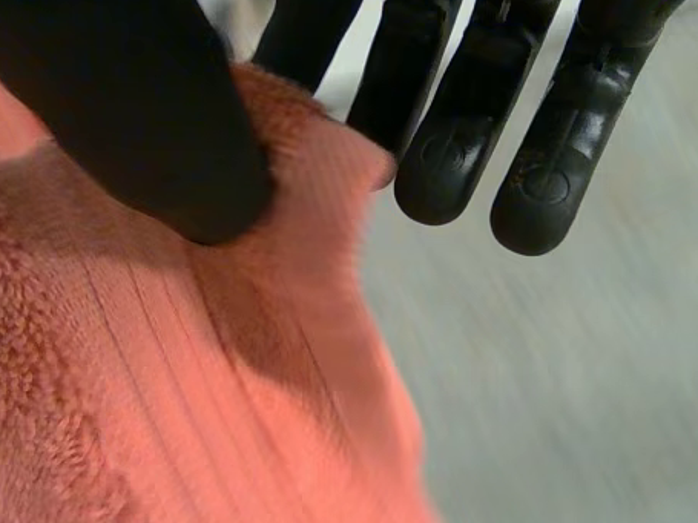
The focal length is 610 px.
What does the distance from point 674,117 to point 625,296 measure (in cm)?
25.0

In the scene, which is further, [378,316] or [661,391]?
[378,316]

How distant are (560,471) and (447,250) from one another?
0.884 feet

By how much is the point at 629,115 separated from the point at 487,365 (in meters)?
0.37

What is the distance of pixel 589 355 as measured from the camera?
61.7 cm

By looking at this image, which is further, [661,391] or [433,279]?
[433,279]

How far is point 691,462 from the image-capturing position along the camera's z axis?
0.55 meters

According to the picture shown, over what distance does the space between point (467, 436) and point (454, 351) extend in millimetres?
90

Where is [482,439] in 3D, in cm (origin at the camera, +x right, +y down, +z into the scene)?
(13.3, 17.7, 60.8)

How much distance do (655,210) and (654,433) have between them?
247 mm

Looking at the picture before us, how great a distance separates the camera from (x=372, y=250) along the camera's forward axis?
750mm

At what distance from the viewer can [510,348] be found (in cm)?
64.4

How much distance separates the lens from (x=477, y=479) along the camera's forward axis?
592 millimetres

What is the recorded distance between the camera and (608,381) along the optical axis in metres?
0.60

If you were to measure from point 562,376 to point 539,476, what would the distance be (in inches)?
3.97

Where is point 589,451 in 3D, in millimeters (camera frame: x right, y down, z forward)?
(227, 179, 575)

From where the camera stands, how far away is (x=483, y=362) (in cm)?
64.4

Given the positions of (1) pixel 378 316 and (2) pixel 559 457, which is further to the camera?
(1) pixel 378 316

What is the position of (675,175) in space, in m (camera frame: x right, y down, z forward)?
(0.373, -0.098, 0.684)

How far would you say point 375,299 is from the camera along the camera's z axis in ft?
2.35

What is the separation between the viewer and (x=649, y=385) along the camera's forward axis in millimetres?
588
